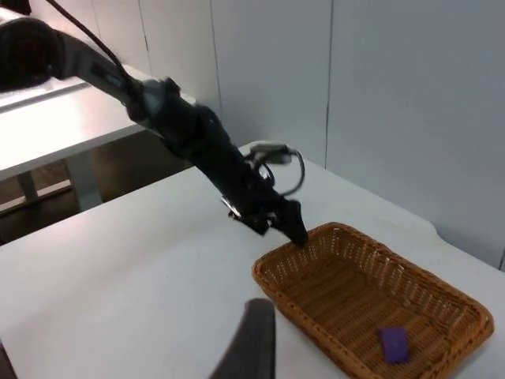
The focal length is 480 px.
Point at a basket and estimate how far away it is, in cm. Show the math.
Pixel: (442, 316)
Endpoints: (271, 251), (457, 366)
Size in the image = √((457 − 271)² + (366 − 251)²) = 219 px
Physical size ≈ 29.8 cm
Distance from the camera = focal length × physical size ÷ size in the image = 480 × 29.8 ÷ 219 = 65.3 cm
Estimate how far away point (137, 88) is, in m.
0.546
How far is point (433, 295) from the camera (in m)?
0.679
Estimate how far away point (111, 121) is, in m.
1.311
